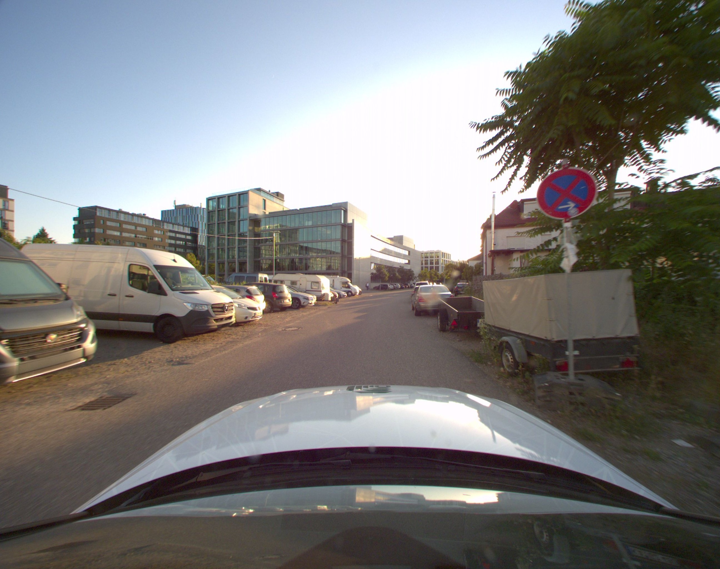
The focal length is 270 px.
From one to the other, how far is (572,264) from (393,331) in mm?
5181

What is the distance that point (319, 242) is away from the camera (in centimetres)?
6126

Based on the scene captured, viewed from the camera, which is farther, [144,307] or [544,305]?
[144,307]

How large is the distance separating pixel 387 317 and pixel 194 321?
758cm

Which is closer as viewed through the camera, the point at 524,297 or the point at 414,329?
the point at 524,297

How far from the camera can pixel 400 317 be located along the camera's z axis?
40.0 feet

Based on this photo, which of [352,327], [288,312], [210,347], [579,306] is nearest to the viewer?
[579,306]

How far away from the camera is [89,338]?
4.65 m

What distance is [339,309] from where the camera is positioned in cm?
1725

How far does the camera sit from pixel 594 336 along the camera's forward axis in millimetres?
3647

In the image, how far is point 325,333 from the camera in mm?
8705

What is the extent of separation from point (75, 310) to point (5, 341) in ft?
3.34

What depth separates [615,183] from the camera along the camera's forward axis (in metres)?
3.78

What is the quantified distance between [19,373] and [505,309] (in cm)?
736

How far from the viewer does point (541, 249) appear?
15.9 feet

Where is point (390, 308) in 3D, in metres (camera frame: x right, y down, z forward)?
(1.68, 1.64, 17.47)

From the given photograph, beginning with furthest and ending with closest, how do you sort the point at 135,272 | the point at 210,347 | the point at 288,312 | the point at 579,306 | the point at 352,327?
the point at 288,312, the point at 352,327, the point at 135,272, the point at 210,347, the point at 579,306

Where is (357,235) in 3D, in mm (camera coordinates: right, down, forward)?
(-1751, -10329, 59151)

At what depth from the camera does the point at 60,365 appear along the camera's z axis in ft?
13.9

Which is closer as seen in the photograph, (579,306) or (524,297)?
(579,306)

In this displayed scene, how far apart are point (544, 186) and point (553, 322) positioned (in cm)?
177

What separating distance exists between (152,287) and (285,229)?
200ft

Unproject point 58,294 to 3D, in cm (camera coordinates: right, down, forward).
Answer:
(-553, 20, 486)
